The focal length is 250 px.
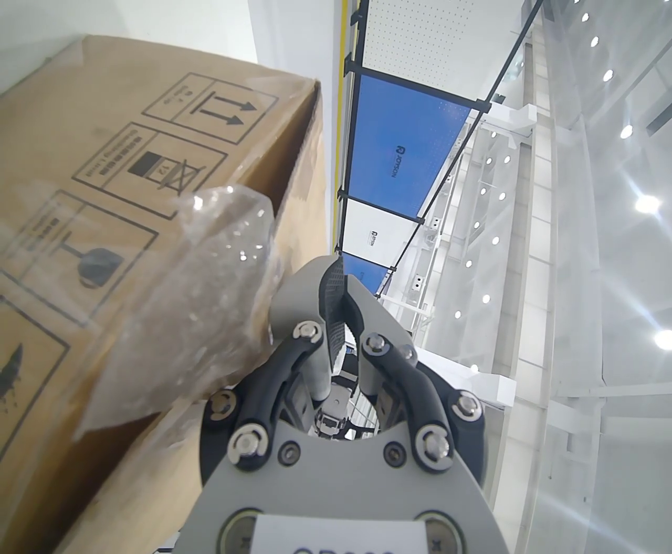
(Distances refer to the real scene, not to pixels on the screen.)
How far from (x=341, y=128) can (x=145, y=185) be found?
8.664 ft

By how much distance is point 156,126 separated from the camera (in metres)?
0.093

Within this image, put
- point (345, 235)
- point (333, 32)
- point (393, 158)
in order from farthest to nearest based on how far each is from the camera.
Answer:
1. point (345, 235)
2. point (393, 158)
3. point (333, 32)

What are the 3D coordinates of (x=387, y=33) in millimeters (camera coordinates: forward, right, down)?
(1629, 304, -1681)

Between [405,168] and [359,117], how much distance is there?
2.127 ft

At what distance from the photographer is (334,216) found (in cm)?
337.8

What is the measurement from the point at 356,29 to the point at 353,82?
350 millimetres

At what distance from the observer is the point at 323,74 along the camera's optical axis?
164.8cm

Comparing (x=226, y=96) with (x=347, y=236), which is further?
(x=347, y=236)

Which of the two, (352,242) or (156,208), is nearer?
(156,208)

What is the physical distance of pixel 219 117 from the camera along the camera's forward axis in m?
0.097

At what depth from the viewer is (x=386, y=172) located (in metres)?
2.622

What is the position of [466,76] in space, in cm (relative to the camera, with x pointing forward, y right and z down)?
(165.0, 85.1, -138.7)

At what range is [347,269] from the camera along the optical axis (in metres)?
4.881

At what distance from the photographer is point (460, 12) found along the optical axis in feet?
4.492

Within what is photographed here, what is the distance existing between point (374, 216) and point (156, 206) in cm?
333.1

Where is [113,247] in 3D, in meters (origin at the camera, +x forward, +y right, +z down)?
(0.072, -0.069, -0.009)

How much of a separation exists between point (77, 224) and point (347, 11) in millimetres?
2303

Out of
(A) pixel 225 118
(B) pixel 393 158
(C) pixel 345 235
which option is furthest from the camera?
(C) pixel 345 235

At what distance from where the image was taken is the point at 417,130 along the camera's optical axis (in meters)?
2.121

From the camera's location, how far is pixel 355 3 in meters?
1.609

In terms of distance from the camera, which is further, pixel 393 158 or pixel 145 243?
pixel 393 158

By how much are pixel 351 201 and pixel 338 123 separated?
107.6cm
